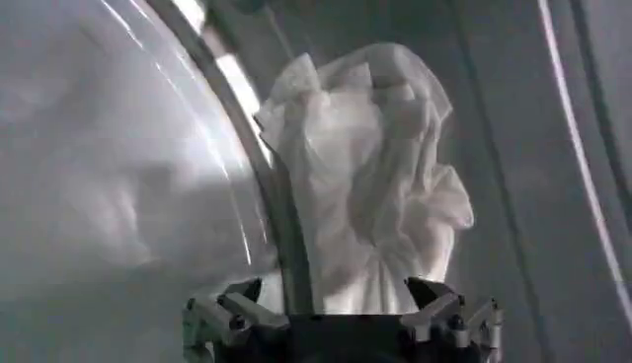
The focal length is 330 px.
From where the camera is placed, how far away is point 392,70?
278 millimetres

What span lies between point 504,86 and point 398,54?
0.326 ft

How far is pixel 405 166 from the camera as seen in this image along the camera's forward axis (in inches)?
10.53

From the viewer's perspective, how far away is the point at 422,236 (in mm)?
276

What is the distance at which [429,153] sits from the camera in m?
0.269

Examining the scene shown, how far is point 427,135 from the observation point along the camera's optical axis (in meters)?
0.267

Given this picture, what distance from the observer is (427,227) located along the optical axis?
0.277 meters

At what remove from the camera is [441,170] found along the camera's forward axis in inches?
11.44

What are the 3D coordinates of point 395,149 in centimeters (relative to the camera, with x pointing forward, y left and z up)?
(27.2, -6.5, 3.0)

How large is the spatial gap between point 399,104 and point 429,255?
0.131m

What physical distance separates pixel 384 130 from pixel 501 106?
0.111m

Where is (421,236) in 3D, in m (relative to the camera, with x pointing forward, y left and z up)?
(0.276, -0.088, -0.043)

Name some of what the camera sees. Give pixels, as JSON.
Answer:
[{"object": "clothes", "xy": [365, 186]}]

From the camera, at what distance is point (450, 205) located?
0.948 ft
